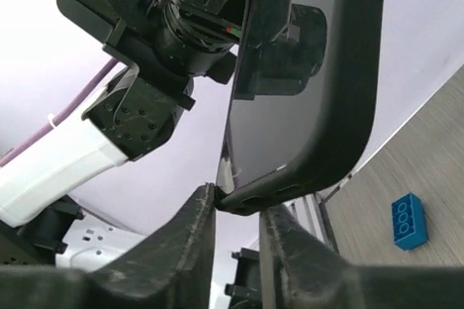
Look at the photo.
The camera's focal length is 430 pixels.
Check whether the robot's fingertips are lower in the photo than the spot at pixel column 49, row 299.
No.
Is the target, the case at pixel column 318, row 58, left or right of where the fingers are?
Right.
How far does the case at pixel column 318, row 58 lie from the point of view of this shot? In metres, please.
0.092 m.
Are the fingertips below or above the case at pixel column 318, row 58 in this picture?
Below.
